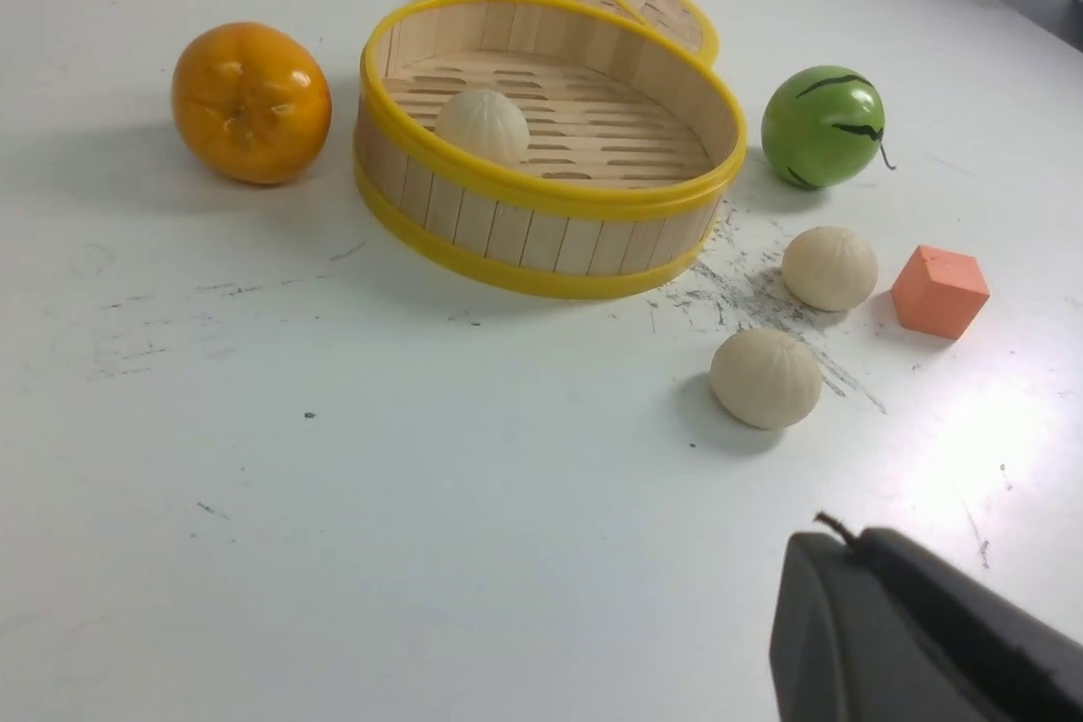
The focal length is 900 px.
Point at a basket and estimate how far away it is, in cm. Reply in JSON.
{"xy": [582, 224], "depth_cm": 45.2}
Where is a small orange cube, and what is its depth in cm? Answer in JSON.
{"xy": [939, 289], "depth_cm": 50.2}
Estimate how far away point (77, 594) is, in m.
0.319
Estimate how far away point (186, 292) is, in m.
0.434
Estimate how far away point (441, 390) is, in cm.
42.1
